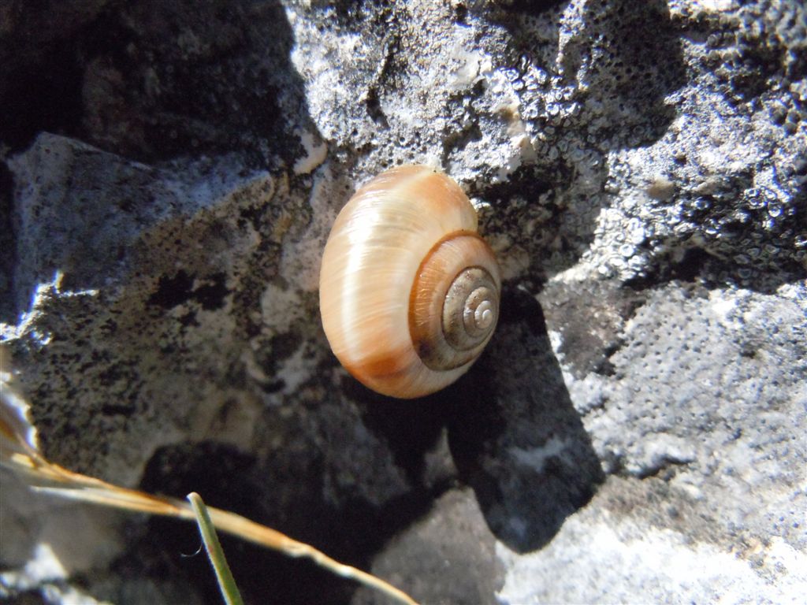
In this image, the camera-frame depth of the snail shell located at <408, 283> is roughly 0.04 m.
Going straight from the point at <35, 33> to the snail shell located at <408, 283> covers 0.03 m.
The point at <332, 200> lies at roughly 0.05 m from the camera.
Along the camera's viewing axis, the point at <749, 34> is 0.04 m out.
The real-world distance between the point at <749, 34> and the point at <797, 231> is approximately 0.01 m.
